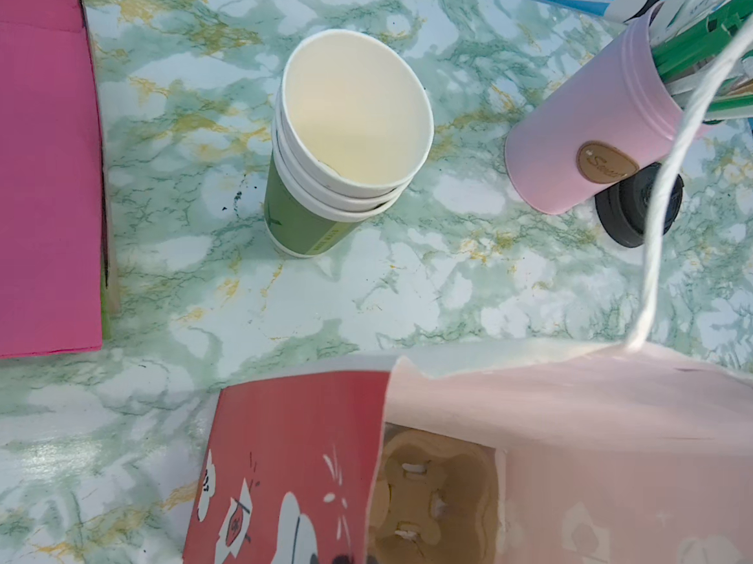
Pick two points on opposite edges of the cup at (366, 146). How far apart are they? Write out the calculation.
Real span ≈ 8.9 cm
Edges: (273, 138), (427, 152)
Apparent span = √((427 - 273)² + (152 - 138)²) = 155 px
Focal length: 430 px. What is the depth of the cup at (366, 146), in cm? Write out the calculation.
Depth = focal length · real span / apparent span = 430 · 8.9 / 155 = 24.7 cm
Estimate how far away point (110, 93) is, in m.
0.334
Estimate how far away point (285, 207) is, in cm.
28.5
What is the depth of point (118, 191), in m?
0.323
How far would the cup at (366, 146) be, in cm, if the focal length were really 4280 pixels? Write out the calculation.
Depth = focal length · real span / apparent span = 4280 · 8.9 / 155 = 245.8 cm
